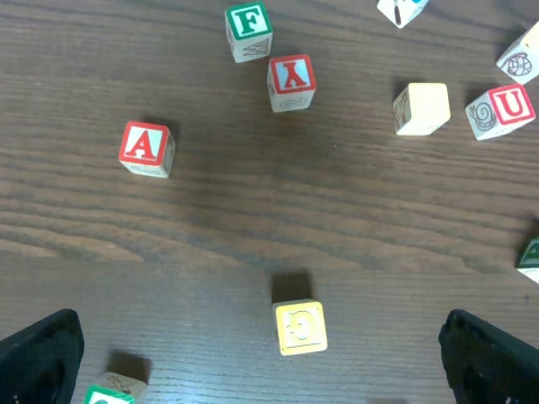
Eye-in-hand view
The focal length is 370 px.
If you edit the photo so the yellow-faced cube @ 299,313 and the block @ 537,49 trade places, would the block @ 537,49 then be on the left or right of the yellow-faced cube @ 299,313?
left
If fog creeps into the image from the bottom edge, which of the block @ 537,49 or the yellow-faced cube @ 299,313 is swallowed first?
the yellow-faced cube
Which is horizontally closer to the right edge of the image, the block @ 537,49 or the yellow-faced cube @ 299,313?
the block
